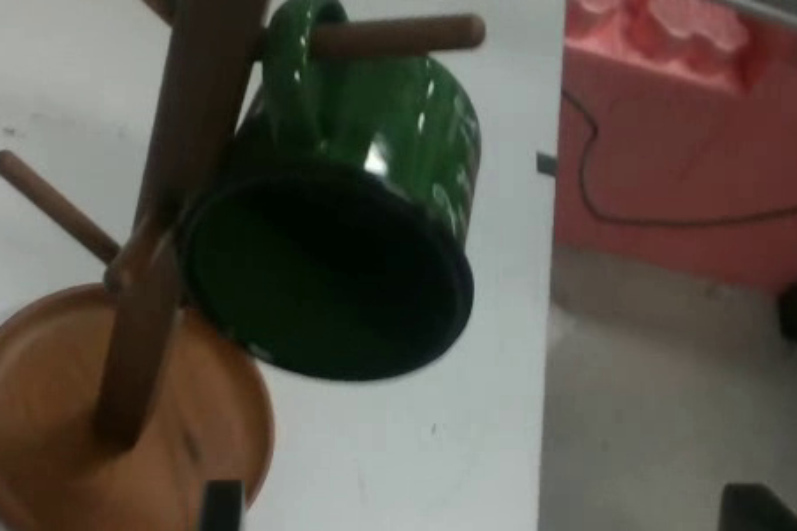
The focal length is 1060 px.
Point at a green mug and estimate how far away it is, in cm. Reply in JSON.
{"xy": [323, 258], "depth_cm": 36.7}
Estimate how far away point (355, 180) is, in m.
0.292
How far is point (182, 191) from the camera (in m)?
0.356
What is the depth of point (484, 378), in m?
0.592
